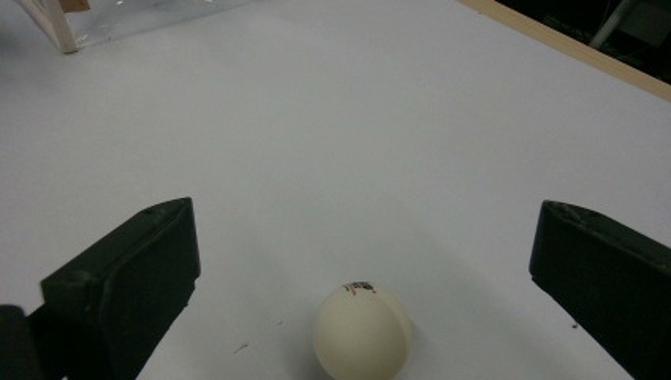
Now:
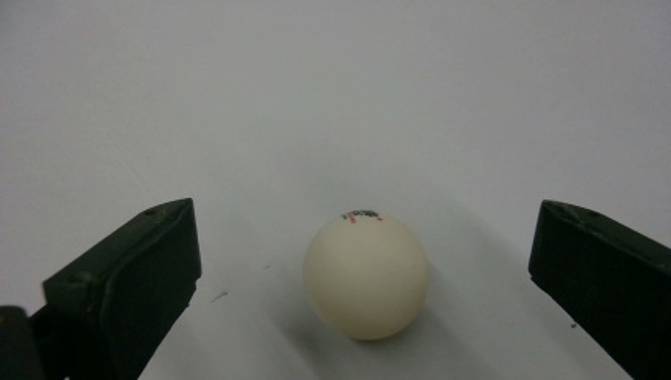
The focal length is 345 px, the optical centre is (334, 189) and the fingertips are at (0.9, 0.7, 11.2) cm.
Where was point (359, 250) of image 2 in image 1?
[358, 318]
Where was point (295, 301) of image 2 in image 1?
[303, 354]
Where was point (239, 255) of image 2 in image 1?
[257, 312]
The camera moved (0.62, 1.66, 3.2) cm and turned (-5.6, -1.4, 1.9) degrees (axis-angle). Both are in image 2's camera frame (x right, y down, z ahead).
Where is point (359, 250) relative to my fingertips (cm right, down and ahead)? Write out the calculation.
In image 1: (358, 318)
Lens distortion: small
With the camera's turn undone = (358, 318) rotated by (5.6, 1.4, -1.9) degrees = (369, 280)
Shift in y = 280 - 250 = 30 px
Pixels from centre = 280 - 189 = 91 px
Depth = (focal length · move down - pixels from centre · move ahead) / shift = (345 · 1.66 - 91 · 3.2) / 30 = (572.7 - 291.2) / 30 = 281.5 / 30 = 9.4 cm
Right of the camera = (x - centre x) · depth / focal length = (359 - 334) · 9.4 / 345 = 0.7 cm
Down from the camera = (y - centre y) · depth / focal length = (250 - 189) · 9.4 / 345 = 1.7 cm
From the fingertips = (right, down, depth) - fingertips = (0.7, 1.7, 9.4) - (0.9, 0.7, 11.2) = (-0.2, 1.0, -1.8) cm
Would the fingertips close on that exact spot? yes
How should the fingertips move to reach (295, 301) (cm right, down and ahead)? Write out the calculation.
In image 1: (303, 354)
Lens distortion: small
With the camera's turn undone = (303, 354) rotated by (5.6, 1.4, -1.9) degrees = (317, 315)
Shift in x = 317 - 295 = 22 px
Pixels from centre = 317 - 334 = -17 px
Depth = (focal length · move right - pixels from centre · move ahead) / shift = (345 · 0.62 - (-17) · 3.2) / 22 = (213.9 - (-54.4)) / 22 = 268.3 / 22 = 12.2 cm
Right of the camera = (x - centre x) · depth / focal length = (295 - 334) · 12.2 / 345 = -1.4 cm
Down from the camera = (y - centre y) · depth / focal length = (301 - 189) · 12.2 / 345 = 4.0 cm
From the fingertips = (right, down, depth) - fingertips = (-1.4, 4.0, 12.2) - (0.9, 0.7, 11.2) = (-2.3, 3.3, 1.0) cm
Would the fingertips close on that exact spot? no
